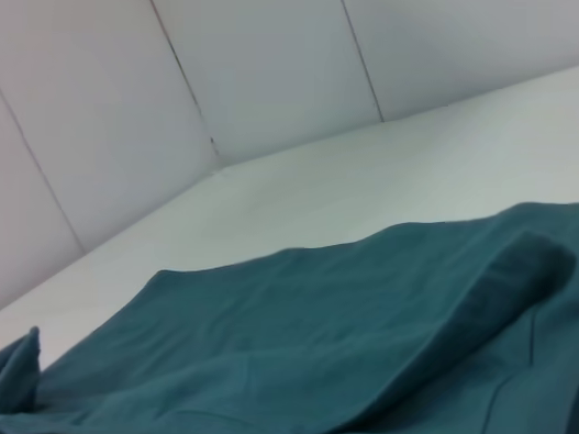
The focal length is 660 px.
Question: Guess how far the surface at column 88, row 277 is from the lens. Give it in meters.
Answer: Close to 0.94 meters.

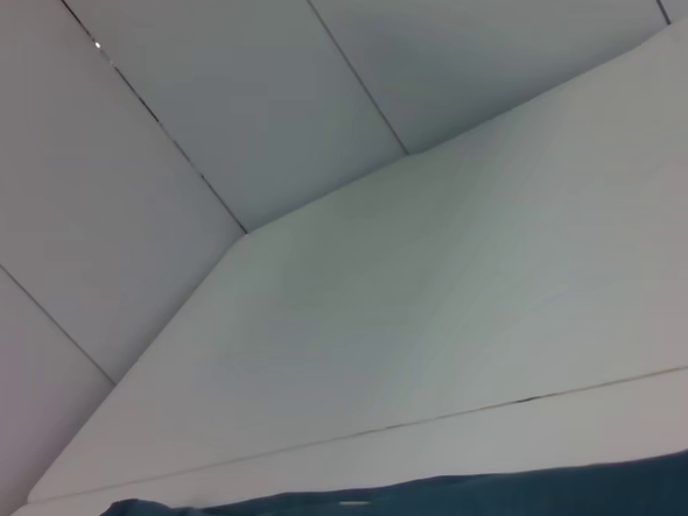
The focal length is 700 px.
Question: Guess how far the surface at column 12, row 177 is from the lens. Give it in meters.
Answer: Close to 1.05 meters.

